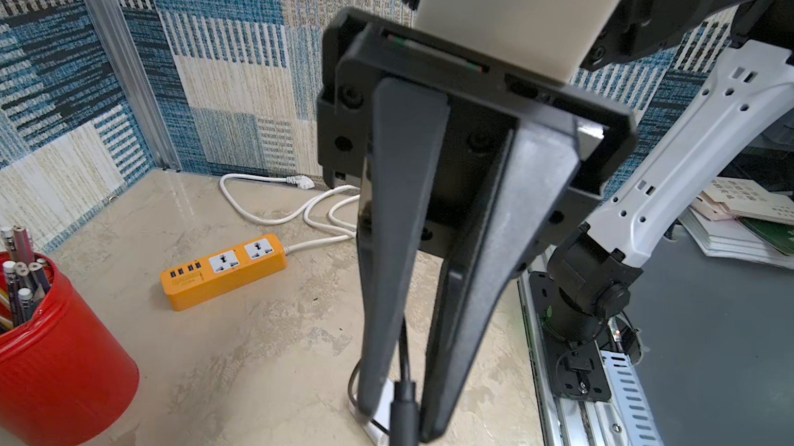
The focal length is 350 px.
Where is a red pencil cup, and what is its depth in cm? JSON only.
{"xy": [49, 378], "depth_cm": 29.3}
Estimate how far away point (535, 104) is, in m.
0.09
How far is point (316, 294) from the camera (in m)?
0.50
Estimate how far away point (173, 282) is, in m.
0.46
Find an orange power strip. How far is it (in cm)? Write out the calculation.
Location: (214, 275)
Endpoints: (217, 252), (232, 290)
Span in the image = sqrt((232 - 217)^2 + (290 - 252)^2) = 41 px
Actual span ≈ 5.5 cm
Depth = focal length * actual span / span in the image = 350 * 5.5 / 41 = 47.0 cm
